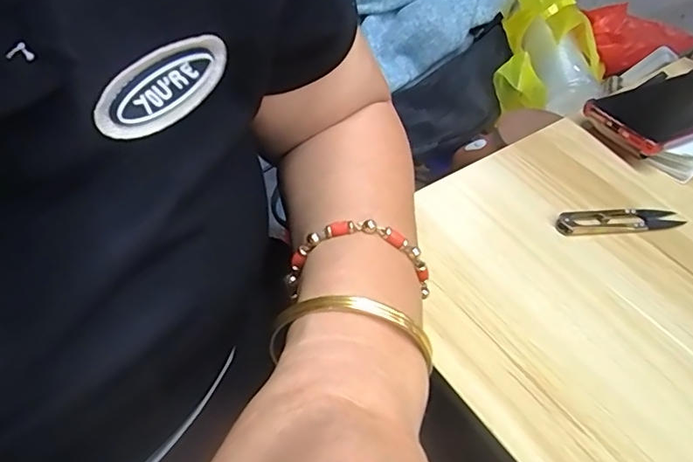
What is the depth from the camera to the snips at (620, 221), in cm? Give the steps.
Opposite edges: (555, 226), (683, 220)
Real size across the view ≈ 9.8 cm
Size in pixels = √((683 - 555)² + (226 - 220)²) = 128 px
Focal length ≈ 520 px
Depth = focal length · real size / size in pixels = 520 · 9.8 / 128 = 39.8 cm
